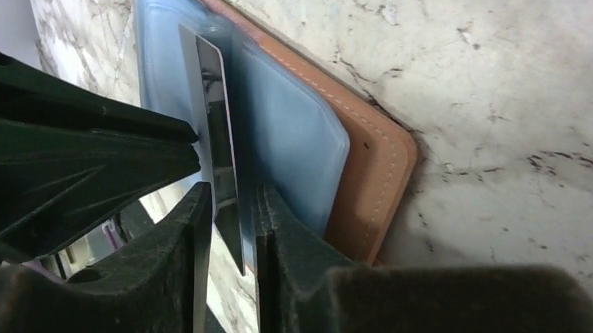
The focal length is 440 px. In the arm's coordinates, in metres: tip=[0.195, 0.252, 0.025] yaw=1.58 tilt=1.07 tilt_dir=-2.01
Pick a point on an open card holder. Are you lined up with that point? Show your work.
Open card holder: pixel (371, 159)
Where the gripper would land if lowered straight down: (252, 183)
Error right in the picture: about 0.047 m
Error up in the picture: about 0.034 m
Picture right, in the arm's axes = (cos(yaw), sin(yaw)) = (cos(1.58), sin(1.58)) = (-0.009, 1.000)
Picture up, in the arm's axes = (-sin(yaw), cos(yaw)) = (-1.000, -0.009)
Move = error right * picture right + error up * picture up = 0.047 * (-0.009, 1.000) + 0.034 * (-1.000, -0.009) = (-0.034, 0.047) m
Target = tip + move = (0.195, 0.252) + (-0.034, 0.047) = (0.161, 0.299) m
Length of the move = sqrt((-0.034)^2 + 0.047^2) = 0.058 m
Lined up (within 0.02 m)? 0.058 >= 0.02, so no
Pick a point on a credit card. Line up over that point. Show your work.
Credit card: pixel (218, 109)
Where the gripper would land if lowered straight down: (252, 183)
Error right in the picture: about -0.016 m
Error up in the picture: about 0.024 m
Picture right, in the arm's axes = (cos(yaw), sin(yaw)) = (cos(1.58), sin(1.58)) = (-0.009, 1.000)
Picture up, in the arm's axes = (-sin(yaw), cos(yaw)) = (-1.000, -0.009)
Move = error right * picture right + error up * picture up = -0.016 * (-0.009, 1.000) + 0.024 * (-1.000, -0.009) = (-0.024, -0.016) m
Target = tip + move = (0.195, 0.252) + (-0.024, -0.016) = (0.171, 0.236) m
Length of the move = sqrt((-0.024)^2 + (-0.016)^2) = 0.029 m
Lined up to begin with (within 0.02 m)? 0.029 >= 0.02, so no
